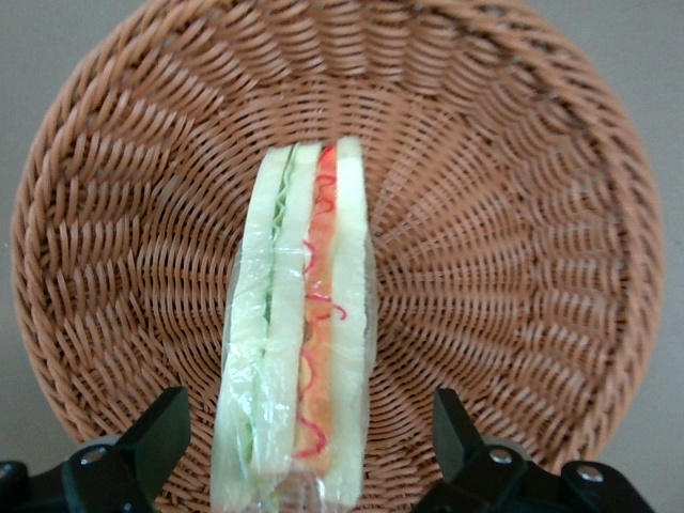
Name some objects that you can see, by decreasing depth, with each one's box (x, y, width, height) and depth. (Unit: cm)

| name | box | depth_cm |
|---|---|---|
| brown wicker basket | [13, 0, 650, 511] | 22.0 |
| wrapped sandwich | [211, 138, 165, 374] | 12.9 |

